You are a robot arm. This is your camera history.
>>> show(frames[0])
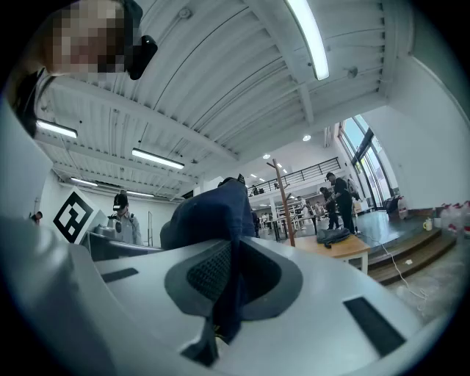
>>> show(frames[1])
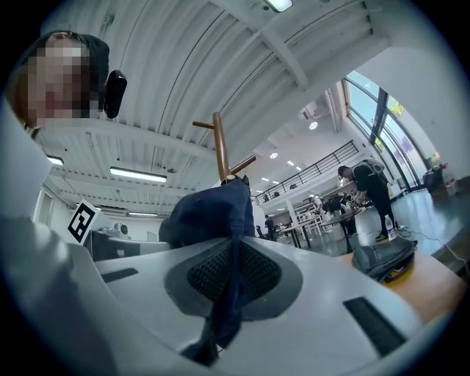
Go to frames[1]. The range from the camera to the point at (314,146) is 5.5 meters.
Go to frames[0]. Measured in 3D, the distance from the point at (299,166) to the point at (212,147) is 6.8 meters.
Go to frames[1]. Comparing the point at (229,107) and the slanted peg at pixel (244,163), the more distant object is the point at (229,107).
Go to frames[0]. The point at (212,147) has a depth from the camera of 2.3 meters.
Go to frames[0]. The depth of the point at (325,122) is 1.6 meters.
